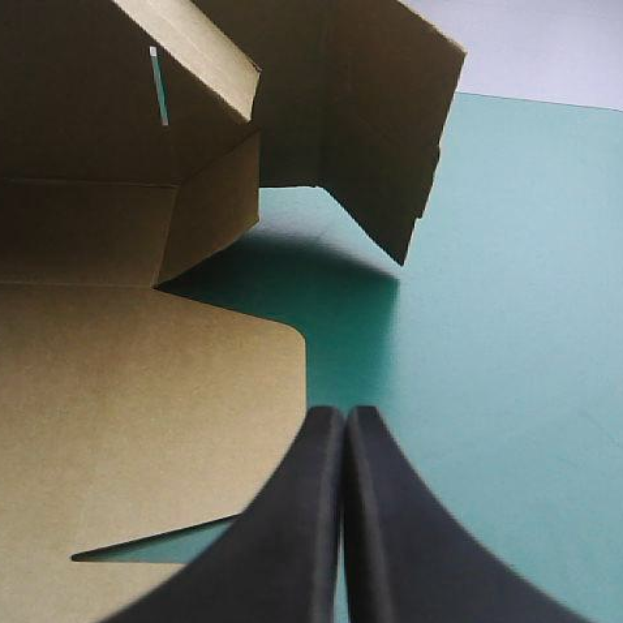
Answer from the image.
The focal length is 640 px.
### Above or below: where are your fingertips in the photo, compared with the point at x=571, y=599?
Above

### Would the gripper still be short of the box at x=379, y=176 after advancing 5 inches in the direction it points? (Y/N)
Y

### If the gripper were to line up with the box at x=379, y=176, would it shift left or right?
Right

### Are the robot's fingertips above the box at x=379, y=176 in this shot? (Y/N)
N

